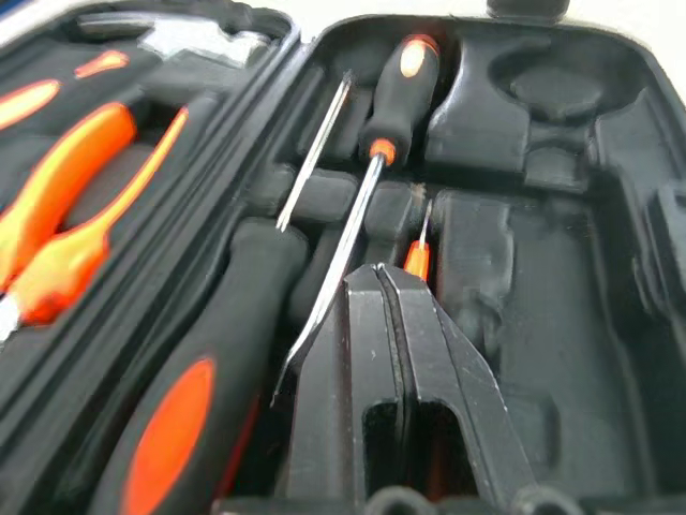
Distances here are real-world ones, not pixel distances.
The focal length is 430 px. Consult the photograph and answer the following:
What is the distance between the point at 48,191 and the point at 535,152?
0.165 meters

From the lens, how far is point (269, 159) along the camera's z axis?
14.2 centimetres

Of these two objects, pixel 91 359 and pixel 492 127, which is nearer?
pixel 91 359

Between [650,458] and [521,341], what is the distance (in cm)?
3.6

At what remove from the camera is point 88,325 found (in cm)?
9.8

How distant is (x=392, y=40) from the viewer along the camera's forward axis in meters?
0.199

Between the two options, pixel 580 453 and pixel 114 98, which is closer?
pixel 580 453

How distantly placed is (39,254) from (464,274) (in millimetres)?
115

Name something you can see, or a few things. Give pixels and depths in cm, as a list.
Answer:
- small thin orange screwdriver [416,255]: 11.9 cm

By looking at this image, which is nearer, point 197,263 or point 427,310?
point 427,310

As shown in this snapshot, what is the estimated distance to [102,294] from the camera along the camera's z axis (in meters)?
0.104

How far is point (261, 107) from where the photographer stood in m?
0.155

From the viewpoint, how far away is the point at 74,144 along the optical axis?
146 mm

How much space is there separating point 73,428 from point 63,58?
191mm

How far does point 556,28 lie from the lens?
0.600 ft

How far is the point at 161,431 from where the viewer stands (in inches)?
3.27

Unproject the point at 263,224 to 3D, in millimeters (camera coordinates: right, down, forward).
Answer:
(-23, -10, 120)

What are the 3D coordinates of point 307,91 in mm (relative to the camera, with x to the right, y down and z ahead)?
(-14, -67, 169)
